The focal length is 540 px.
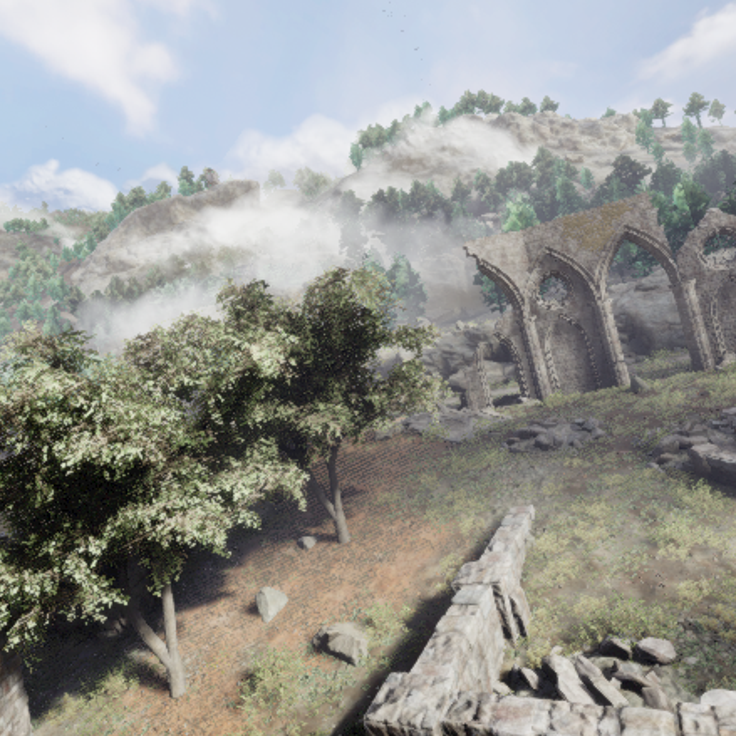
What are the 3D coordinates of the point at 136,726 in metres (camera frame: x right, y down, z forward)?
(-5.88, 9.04, 13.78)

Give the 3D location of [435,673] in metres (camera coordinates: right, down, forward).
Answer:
(1.20, 5.58, 10.28)

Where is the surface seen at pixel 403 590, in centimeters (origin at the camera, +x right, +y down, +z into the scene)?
(100, 661, 1648)

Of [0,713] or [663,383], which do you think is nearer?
[0,713]

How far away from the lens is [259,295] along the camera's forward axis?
1960cm

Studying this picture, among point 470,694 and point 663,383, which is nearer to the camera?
point 470,694

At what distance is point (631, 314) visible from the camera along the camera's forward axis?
1685 inches

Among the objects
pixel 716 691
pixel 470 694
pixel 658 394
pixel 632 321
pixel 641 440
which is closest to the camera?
pixel 716 691

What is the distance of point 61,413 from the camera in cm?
1111

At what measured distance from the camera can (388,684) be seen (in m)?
10.2

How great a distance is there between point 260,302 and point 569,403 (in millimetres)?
17886

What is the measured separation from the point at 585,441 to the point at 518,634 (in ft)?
38.3

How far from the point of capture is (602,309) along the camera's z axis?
29851mm

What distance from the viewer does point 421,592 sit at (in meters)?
16.3

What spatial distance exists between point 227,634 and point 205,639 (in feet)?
2.26

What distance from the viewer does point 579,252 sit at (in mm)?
29999

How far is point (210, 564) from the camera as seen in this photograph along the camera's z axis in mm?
20957

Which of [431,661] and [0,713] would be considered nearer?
[431,661]

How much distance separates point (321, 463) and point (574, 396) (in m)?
14.0

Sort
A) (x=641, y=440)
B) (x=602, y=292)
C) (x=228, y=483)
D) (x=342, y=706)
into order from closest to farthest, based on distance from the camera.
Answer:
1. (x=342, y=706)
2. (x=228, y=483)
3. (x=641, y=440)
4. (x=602, y=292)

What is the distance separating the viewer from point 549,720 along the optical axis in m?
8.61

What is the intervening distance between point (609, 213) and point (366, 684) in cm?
2607

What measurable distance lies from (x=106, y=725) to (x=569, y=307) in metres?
27.5
